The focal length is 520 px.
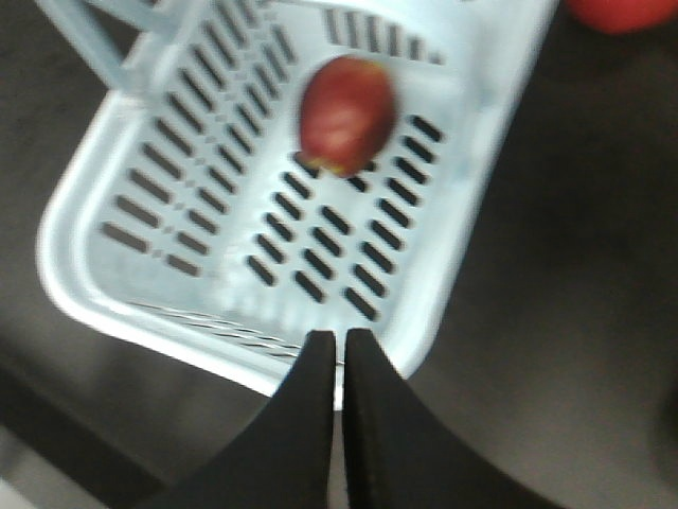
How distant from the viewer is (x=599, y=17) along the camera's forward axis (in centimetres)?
37.2

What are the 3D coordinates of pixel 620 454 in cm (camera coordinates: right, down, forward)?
(17.7, 13.5, 32.9)

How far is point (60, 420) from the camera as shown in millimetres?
377

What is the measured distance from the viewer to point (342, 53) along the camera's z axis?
1.360 feet

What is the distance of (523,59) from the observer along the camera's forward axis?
0.254 m

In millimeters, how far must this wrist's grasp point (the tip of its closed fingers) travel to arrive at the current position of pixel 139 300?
212

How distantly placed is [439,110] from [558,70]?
102 mm

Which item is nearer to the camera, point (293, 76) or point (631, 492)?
point (631, 492)

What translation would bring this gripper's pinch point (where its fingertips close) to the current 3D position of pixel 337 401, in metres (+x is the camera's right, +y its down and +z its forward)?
(0.000, 0.023, 0.051)

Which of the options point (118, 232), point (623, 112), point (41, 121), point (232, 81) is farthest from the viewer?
point (41, 121)

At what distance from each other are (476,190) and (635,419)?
207 millimetres

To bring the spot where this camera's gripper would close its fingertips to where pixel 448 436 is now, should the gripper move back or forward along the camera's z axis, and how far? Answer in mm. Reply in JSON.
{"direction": "back", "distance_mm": 46}

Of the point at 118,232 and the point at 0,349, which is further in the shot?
the point at 0,349

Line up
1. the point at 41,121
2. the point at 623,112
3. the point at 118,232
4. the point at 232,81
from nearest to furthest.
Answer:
the point at 118,232, the point at 232,81, the point at 623,112, the point at 41,121

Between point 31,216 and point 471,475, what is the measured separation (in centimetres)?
48.6

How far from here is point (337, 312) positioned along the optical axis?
379 millimetres

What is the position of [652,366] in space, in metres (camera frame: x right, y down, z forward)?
(0.205, 0.083, 0.342)

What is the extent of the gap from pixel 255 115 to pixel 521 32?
202mm

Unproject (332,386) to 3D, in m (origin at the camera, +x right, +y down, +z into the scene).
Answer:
(-0.001, 0.026, 0.092)

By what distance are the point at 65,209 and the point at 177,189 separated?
0.083 metres

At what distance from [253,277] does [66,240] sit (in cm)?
15.1

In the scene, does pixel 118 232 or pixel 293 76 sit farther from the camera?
pixel 293 76

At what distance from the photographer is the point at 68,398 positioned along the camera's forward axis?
0.395 m

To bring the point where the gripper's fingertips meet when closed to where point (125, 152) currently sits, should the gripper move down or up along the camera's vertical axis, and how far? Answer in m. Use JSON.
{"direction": "up", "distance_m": 0.077}

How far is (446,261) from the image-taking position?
0.233m

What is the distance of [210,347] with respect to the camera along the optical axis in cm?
24.6

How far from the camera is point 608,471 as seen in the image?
328 mm
